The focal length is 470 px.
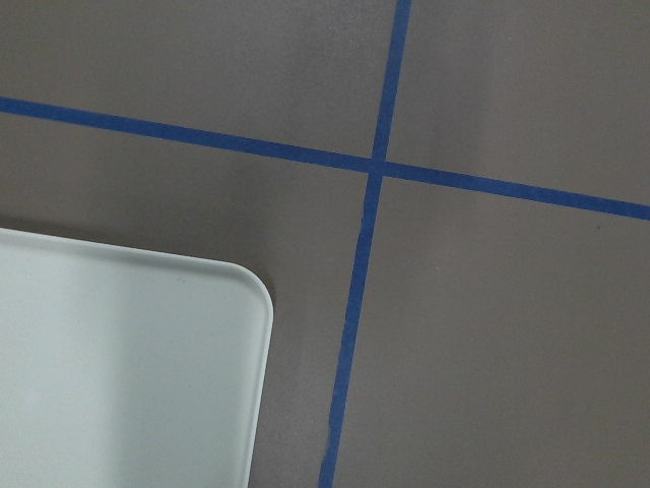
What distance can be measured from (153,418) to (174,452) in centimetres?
2.8

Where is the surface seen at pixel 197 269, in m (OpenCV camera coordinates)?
(-0.087, 0.019, 0.319)

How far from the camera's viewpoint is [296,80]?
1.057ft

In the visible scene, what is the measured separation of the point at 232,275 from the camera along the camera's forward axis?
31.9 cm

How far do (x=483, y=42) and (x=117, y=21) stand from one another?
9.91 inches

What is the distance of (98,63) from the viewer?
31.6 centimetres

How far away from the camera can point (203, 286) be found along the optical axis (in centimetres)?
32.0

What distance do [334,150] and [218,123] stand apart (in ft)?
0.267

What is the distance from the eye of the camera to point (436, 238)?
0.329 meters

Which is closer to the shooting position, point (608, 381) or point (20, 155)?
point (20, 155)

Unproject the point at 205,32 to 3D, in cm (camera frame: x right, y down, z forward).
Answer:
(-8.1, -14.3, 31.9)

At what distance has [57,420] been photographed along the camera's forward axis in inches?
12.52

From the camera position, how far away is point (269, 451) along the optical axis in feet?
1.072

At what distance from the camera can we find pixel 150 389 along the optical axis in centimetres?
32.0

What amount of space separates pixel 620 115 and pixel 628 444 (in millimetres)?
238

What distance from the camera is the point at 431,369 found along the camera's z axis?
331 millimetres

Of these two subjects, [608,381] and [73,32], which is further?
[608,381]

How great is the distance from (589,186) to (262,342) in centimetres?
25.6

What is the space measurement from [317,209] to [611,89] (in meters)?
0.226

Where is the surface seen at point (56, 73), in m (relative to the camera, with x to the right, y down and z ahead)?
(-0.181, -0.114, 0.315)
